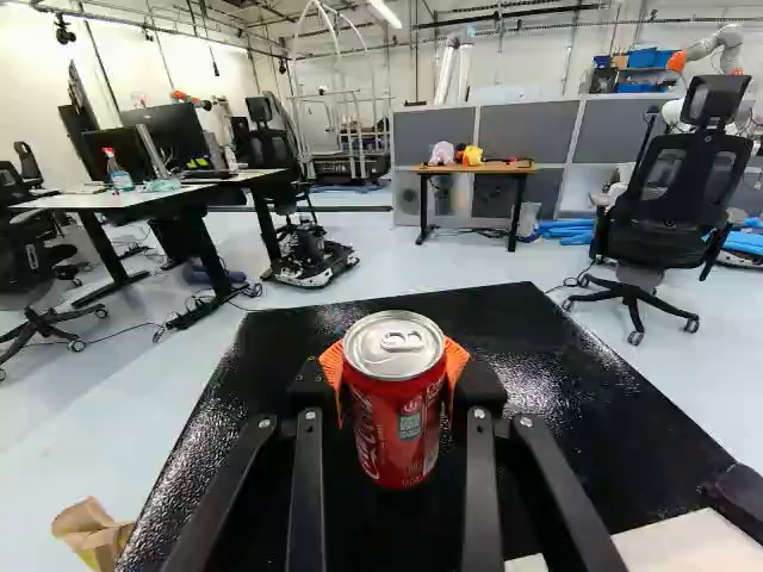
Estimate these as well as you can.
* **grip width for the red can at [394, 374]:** 1.9in.
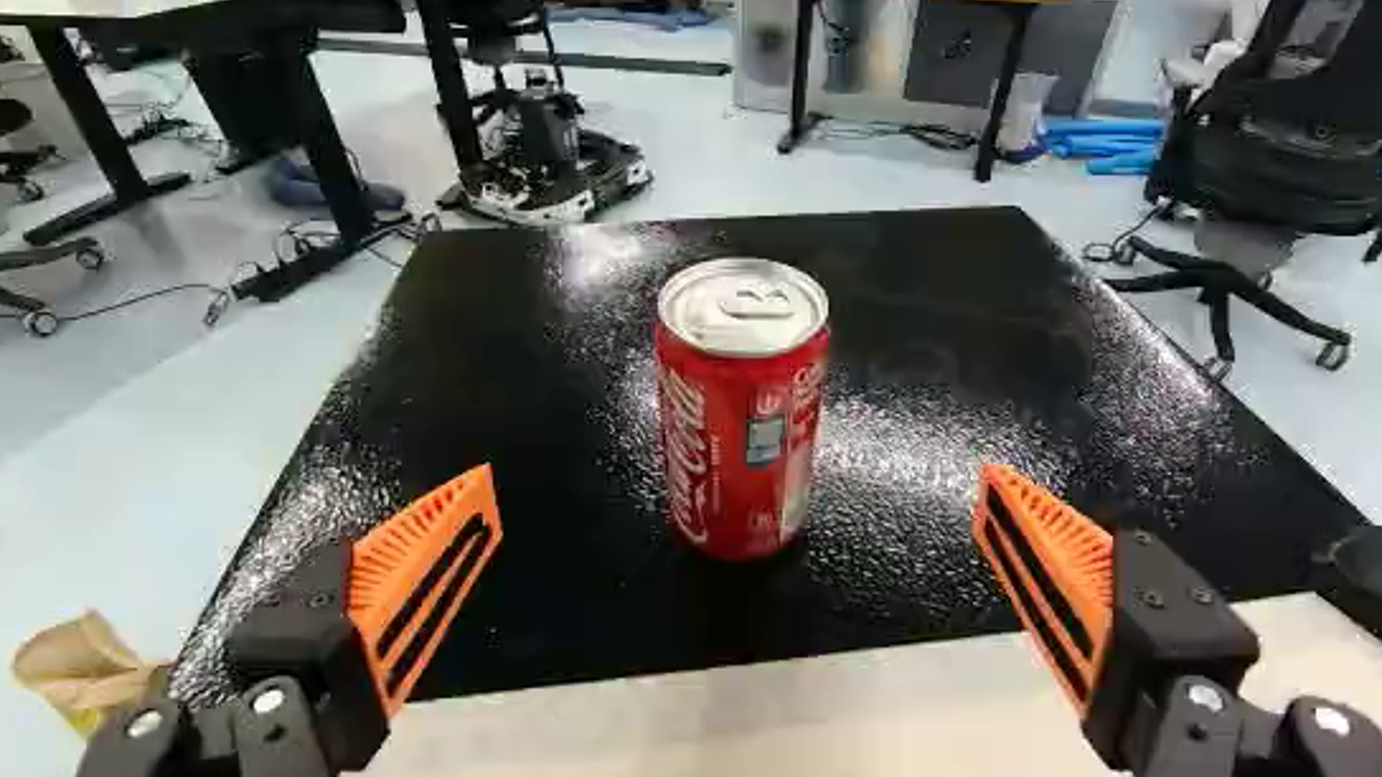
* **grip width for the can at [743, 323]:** 2.1in.
